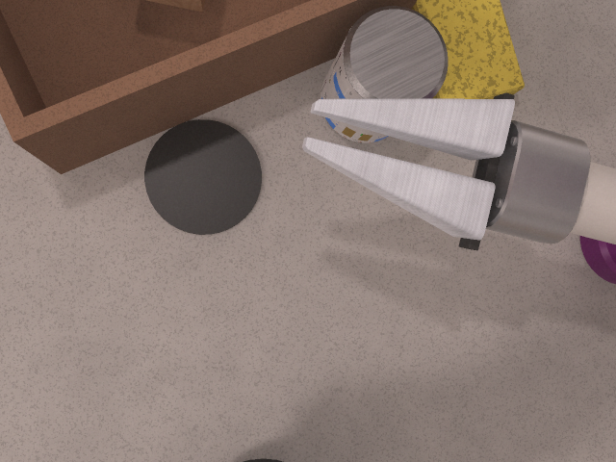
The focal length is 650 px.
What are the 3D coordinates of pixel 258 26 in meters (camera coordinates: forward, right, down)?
(0.421, -0.032, -0.132)

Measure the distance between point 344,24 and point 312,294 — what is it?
8.30 inches

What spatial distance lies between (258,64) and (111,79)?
132 millimetres

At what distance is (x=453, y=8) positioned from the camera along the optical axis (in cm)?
53.1

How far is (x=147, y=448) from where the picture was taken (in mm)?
506

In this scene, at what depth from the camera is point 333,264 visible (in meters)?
0.537

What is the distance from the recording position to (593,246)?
1.787 ft

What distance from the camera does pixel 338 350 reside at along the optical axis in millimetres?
532

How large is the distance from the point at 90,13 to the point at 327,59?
194mm

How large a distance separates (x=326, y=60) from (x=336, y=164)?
23.2cm

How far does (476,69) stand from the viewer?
530mm

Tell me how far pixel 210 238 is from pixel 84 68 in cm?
16.8

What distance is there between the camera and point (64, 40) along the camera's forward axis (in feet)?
1.705

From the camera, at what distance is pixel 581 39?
583 mm

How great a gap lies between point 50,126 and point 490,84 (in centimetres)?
33.7

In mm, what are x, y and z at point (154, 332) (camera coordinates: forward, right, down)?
(514, -121, 80)

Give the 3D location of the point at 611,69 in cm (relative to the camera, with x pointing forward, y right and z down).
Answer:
(58.5, 27.2, -14.4)

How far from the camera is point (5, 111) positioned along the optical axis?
1.300 ft
